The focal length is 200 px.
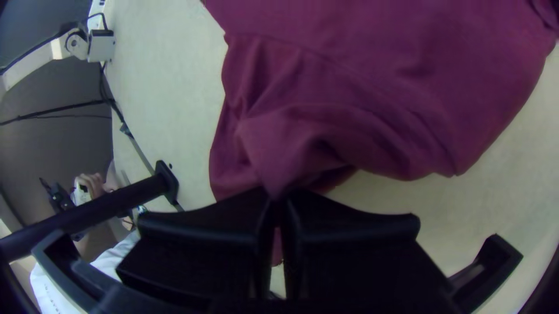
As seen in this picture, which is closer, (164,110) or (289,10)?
(289,10)

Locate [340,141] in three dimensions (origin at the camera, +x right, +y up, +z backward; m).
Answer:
(0.029, -0.004, -0.092)

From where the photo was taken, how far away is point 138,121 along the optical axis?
9.47 inches

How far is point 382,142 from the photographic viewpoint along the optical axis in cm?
8.9

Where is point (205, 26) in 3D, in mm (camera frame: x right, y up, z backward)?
(-64, 92, -146)

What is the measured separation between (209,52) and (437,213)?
0.678 ft

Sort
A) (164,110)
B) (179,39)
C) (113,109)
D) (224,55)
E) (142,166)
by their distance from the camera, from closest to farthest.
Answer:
(224,55) < (179,39) < (164,110) < (142,166) < (113,109)

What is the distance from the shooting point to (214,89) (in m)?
0.15

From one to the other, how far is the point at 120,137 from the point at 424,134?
452 mm

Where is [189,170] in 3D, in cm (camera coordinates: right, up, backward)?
(-9.5, -3.9, -19.3)

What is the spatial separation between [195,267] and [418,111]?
0.10m

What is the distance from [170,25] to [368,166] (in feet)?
0.74

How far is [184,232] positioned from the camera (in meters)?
0.04

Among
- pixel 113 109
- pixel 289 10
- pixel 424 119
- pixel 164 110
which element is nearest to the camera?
pixel 424 119

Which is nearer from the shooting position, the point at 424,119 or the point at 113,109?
the point at 424,119

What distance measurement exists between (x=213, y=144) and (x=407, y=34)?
0.498 feet

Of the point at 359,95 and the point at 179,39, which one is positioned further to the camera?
the point at 179,39

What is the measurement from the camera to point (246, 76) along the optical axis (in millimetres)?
122

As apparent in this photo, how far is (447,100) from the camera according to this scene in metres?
0.07

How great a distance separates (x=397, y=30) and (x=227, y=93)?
115 millimetres

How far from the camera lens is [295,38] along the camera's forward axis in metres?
0.11

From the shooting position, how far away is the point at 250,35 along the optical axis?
0.392ft

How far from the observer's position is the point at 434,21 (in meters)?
0.07
